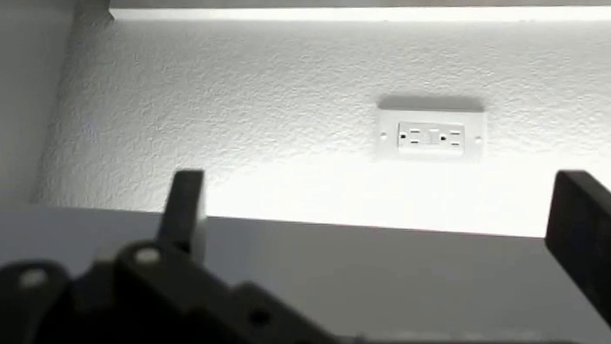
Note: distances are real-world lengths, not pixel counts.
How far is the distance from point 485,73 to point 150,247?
0.642 m

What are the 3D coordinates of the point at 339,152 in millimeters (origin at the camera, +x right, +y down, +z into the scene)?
(35, -21, 696)

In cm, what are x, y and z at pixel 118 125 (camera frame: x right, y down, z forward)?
(-21.8, -5.4, 73.0)

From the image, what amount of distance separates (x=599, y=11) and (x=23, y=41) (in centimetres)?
61.7

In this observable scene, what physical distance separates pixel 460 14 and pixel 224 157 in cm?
31.0

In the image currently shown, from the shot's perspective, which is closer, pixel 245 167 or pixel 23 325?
pixel 23 325

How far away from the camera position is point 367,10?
0.729 metres

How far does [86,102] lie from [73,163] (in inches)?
3.04

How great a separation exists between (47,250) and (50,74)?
0.405 m

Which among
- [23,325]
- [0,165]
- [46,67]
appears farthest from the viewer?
[46,67]

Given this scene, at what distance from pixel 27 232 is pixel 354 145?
0.395 metres

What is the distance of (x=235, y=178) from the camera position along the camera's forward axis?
0.698m

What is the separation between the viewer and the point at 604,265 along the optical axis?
5.57 inches

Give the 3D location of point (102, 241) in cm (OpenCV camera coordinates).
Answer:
(-11.8, 4.0, 36.5)

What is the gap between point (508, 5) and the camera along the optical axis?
28.10 inches

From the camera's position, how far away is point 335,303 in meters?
0.326

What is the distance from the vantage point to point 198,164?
0.707m

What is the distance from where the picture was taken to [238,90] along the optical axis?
0.729 meters

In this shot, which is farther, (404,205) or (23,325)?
(404,205)

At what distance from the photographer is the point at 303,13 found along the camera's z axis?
742mm

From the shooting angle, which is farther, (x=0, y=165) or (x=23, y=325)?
(x=0, y=165)

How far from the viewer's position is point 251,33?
0.750m

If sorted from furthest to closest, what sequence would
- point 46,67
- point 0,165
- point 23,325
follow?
point 46,67, point 0,165, point 23,325
